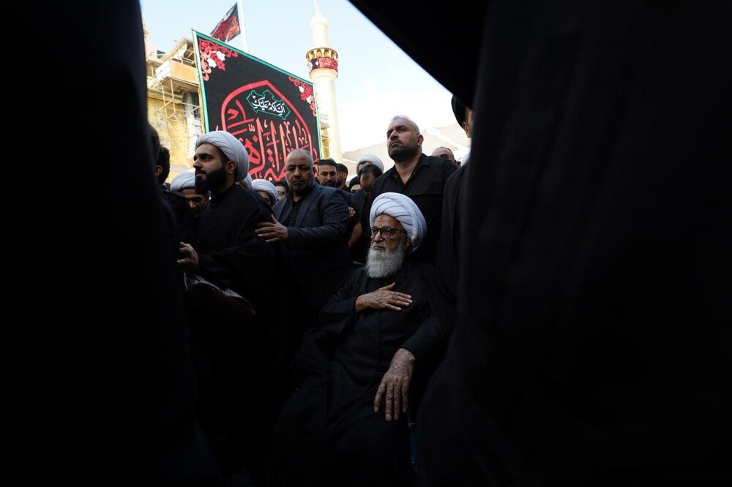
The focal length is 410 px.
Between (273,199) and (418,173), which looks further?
(273,199)

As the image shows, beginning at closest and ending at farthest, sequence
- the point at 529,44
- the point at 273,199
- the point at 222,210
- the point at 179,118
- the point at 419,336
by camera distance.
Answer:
1. the point at 529,44
2. the point at 419,336
3. the point at 222,210
4. the point at 273,199
5. the point at 179,118

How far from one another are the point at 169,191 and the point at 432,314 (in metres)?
1.65

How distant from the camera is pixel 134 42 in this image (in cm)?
31

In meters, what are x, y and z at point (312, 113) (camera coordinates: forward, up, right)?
(11.94, 3.82, -1.56)

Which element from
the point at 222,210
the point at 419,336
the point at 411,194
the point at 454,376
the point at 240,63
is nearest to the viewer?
the point at 454,376

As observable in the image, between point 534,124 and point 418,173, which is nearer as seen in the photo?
point 534,124

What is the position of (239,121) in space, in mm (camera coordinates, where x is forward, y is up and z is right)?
(9359, 2807, -2908)

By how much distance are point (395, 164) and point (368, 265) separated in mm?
1016

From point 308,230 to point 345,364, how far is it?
38.1 inches

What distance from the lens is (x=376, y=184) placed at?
293 cm

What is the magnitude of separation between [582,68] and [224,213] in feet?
6.93

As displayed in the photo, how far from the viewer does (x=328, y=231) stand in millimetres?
2674

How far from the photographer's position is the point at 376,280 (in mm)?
2098

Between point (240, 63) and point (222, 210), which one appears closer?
point (222, 210)

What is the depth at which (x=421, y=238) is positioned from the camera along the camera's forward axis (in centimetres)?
219

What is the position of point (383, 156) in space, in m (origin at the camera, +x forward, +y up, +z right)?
(23.59, 5.08, 1.04)

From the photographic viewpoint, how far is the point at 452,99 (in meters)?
1.26

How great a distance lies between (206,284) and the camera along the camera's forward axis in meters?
1.59

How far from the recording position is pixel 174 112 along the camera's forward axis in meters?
12.1

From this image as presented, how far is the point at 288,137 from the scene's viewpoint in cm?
1086

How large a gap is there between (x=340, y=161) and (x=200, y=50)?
401 inches

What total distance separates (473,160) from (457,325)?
18 centimetres
